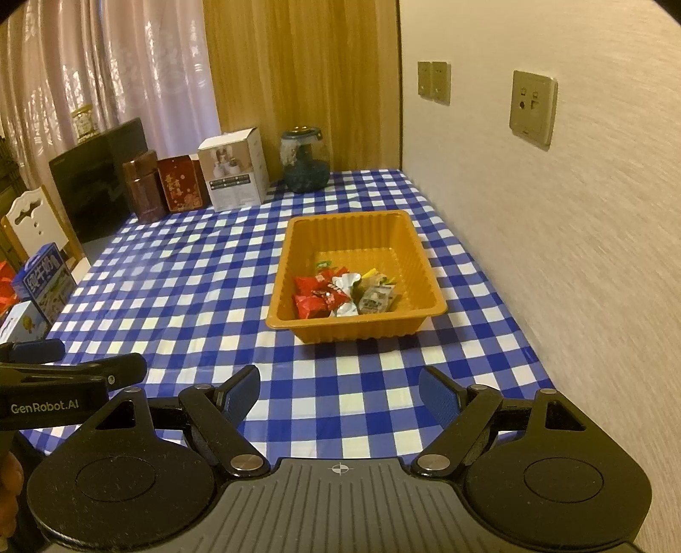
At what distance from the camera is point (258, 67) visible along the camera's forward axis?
0.661 meters

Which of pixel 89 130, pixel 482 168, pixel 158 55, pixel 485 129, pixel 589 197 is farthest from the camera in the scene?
pixel 158 55

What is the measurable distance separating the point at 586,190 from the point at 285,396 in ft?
1.342

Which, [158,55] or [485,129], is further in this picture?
[158,55]

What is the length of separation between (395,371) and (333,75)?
0.754m

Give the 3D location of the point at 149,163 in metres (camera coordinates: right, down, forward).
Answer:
(-0.515, -0.353, 0.699)

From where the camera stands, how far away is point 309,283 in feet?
1.502

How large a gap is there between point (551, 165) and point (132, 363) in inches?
17.22

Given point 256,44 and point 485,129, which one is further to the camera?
point 256,44

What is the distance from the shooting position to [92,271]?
0.616m

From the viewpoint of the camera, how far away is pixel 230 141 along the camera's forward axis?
667 millimetres

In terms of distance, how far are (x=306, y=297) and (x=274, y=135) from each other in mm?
589

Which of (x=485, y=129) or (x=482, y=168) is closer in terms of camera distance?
(x=485, y=129)

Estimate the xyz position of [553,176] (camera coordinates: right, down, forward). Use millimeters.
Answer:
(249, -137, 291)

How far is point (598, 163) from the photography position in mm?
214

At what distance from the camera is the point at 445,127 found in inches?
21.77

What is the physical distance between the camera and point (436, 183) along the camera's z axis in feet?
2.189

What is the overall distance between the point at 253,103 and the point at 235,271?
49.7 centimetres

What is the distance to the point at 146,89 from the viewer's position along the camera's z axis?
124.8cm

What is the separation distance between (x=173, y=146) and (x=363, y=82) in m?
1.293

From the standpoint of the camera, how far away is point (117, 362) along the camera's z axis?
0.479 ft

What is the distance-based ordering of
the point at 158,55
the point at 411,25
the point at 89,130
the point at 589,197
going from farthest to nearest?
the point at 158,55
the point at 89,130
the point at 411,25
the point at 589,197

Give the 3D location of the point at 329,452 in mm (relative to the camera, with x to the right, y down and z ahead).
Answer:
(-10, 165, 302)
